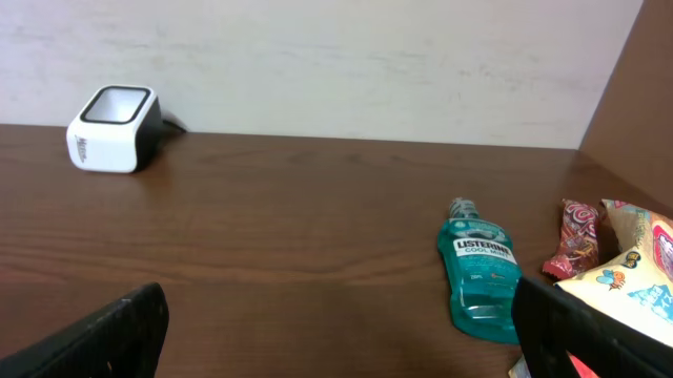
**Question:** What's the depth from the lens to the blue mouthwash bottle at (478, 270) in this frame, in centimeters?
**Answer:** About 30.5 cm from the camera.

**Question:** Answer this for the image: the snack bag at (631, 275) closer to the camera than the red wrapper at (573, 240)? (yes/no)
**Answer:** Yes.

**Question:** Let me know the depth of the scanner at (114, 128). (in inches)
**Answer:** The scanner at (114, 128) sits about 17.4 in away.

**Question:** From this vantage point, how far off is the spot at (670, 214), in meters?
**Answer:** Approximately 0.486 m.

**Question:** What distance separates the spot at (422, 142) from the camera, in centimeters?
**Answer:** 64.3 cm from the camera.

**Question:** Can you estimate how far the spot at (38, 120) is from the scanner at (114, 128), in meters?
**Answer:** My estimate is 0.254 m.

